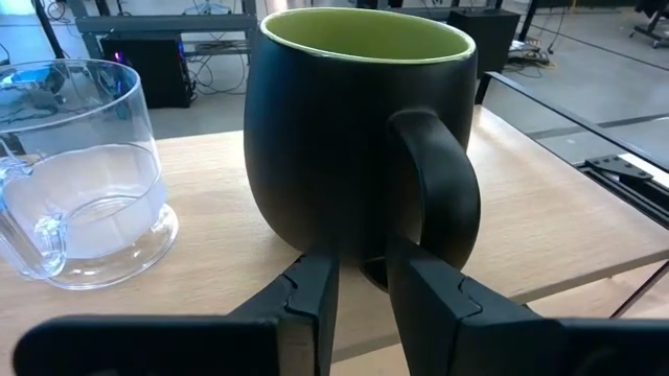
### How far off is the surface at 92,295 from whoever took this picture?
15.8 cm.

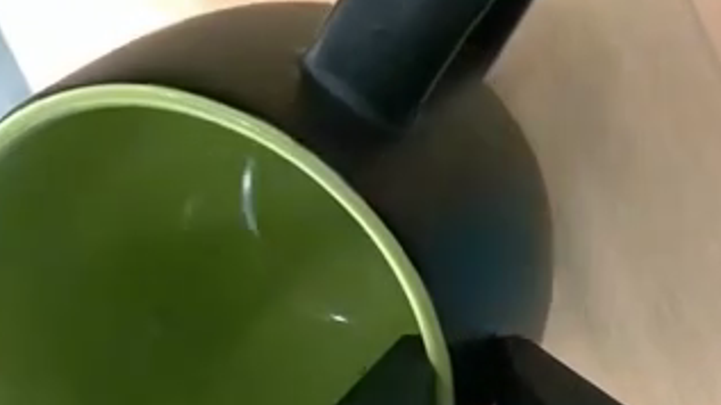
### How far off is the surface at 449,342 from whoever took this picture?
9.0 cm.

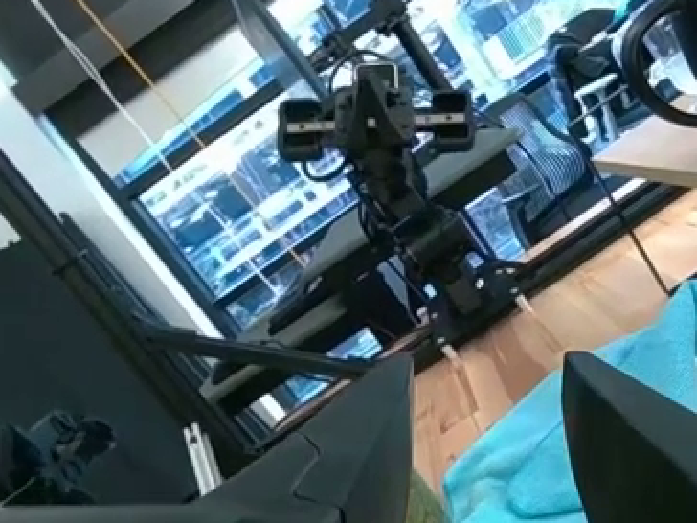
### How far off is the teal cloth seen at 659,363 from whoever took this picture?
41.5 cm.

